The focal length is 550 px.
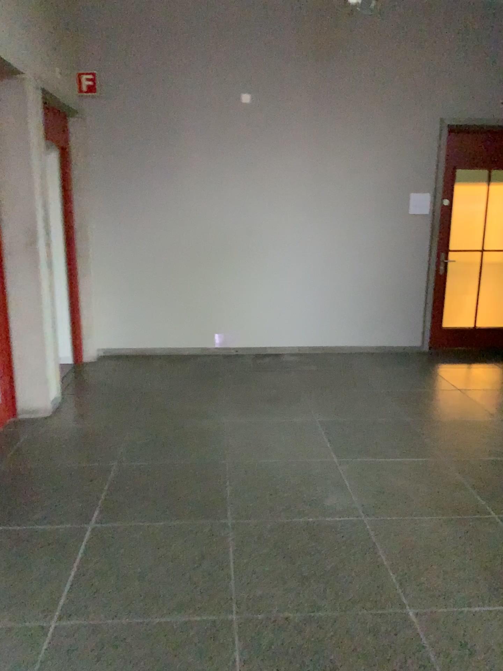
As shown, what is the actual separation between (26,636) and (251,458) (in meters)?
1.71

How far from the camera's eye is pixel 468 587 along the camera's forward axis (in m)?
2.31

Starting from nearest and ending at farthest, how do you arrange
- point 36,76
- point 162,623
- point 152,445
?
point 162,623
point 152,445
point 36,76

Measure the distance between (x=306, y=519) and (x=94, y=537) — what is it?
3.41 feet

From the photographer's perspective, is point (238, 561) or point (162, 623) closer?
point (162, 623)

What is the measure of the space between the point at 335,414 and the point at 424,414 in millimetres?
685

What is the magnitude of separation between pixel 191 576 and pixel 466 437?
7.52 feet

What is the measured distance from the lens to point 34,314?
158 inches

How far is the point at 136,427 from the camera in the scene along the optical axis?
395 centimetres

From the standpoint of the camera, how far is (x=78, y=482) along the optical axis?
315 centimetres

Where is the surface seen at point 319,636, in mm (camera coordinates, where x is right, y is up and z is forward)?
(255, -1137, 2043)

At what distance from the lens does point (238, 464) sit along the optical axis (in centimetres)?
341

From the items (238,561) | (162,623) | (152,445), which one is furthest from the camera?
(152,445)

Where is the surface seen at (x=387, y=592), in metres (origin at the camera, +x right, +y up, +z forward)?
(0.56, -1.08, 2.27)

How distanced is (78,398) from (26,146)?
1.95 metres

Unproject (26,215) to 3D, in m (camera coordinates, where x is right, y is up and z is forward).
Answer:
(-1.57, 0.79, 3.89)

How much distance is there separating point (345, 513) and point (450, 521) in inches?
20.5

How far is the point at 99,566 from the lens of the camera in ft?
7.93

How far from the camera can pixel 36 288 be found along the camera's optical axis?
159 inches

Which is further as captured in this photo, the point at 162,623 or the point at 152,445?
the point at 152,445

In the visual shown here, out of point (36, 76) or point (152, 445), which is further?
point (36, 76)

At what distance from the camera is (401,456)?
354 cm

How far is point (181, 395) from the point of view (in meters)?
4.61
